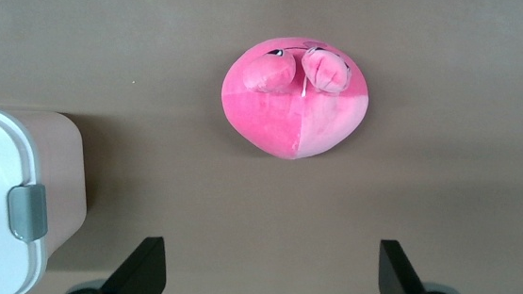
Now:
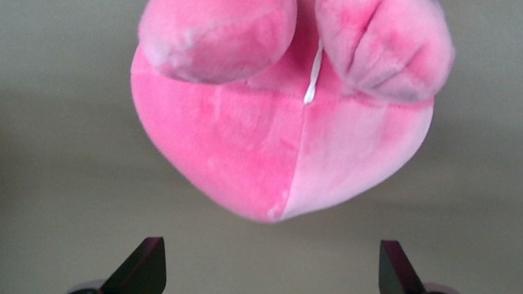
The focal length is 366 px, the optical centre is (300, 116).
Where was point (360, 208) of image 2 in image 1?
[344, 159]
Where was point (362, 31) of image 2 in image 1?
[317, 69]
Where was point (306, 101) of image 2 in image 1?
[302, 96]
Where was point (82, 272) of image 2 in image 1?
[189, 214]
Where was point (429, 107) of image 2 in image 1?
[360, 95]
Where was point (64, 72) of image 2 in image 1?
[174, 99]
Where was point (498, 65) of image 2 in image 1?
[409, 70]
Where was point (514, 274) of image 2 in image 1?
[440, 190]
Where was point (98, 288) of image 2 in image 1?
on the gripper
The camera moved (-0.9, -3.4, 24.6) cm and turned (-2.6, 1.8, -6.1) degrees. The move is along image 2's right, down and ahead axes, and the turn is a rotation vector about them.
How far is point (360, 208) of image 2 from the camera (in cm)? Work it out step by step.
Same point in image 1: (344, 159)
Lens distortion: small
Corrected for the turn = (344, 159) rotated by (2.6, -1.8, 6.1) degrees = (328, 146)
Shift in y = 146 - 208 = -62 px
Pixels from centre = 146 - 116 = 30 px
Depth = (focal length * move down - pixels from centre * move ahead) / shift = (366 * (-3.4) - 30 * 24.6) / (-62) = (-1244.4 - 738) / (-62) = -1982.4 / (-62) = 32.0 cm
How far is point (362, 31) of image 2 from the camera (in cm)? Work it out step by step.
Same point in image 1: (317, 69)
Lens distortion: small
Corrected for the turn = (317, 69) rotated by (2.6, -1.8, 6.1) degrees = (311, 54)
Shift in x = 311 - 362 = -51 px
Pixels from centre = 311 - 300 = 11 px
Depth = (focal length * move right - pixels from centre * move ahead) / shift = (366 * (-0.9) - 11 * 24.6) / (-51) = (-329.4 - 270.6) / (-51) = -600 / (-51) = 11.8 cm
